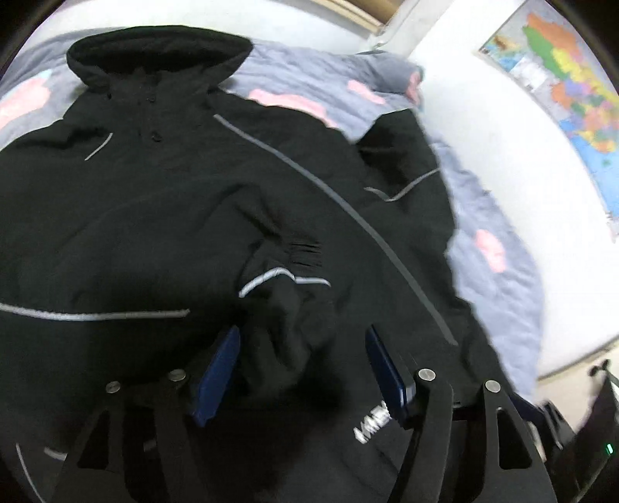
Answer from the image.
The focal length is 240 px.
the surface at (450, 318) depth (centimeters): 22.4
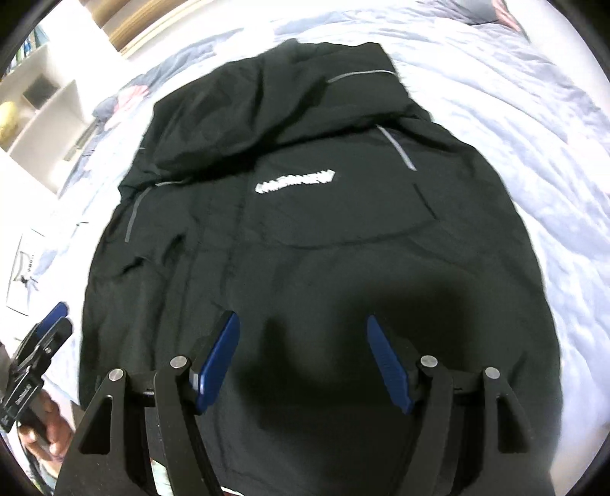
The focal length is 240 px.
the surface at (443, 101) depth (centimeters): 23.9
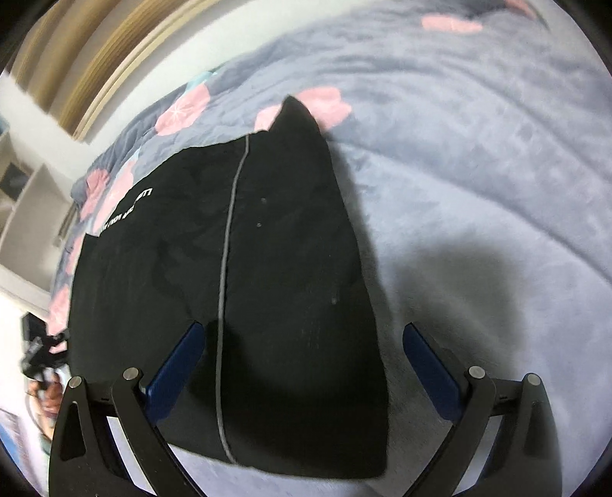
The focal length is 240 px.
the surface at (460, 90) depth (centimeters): 18.8
